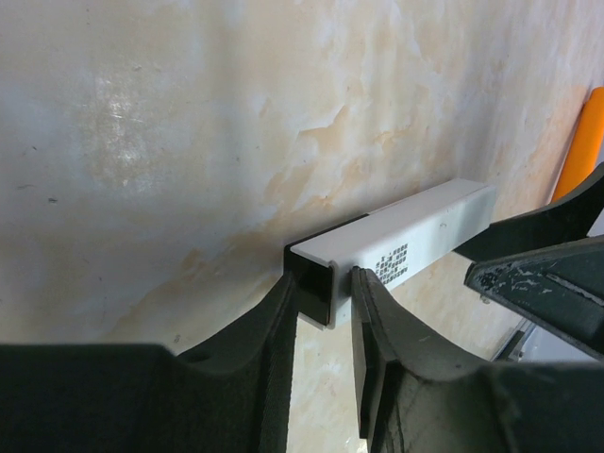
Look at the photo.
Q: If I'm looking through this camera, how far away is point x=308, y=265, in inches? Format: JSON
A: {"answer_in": 5.7}
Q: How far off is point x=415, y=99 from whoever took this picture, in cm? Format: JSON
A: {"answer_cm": 19.5}
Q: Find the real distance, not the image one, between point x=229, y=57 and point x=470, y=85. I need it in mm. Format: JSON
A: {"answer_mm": 175}
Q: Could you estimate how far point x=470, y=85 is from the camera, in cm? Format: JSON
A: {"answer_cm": 23.7}
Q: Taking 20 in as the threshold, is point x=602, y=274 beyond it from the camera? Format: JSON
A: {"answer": false}
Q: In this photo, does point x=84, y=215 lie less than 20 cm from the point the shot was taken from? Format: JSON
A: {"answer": true}
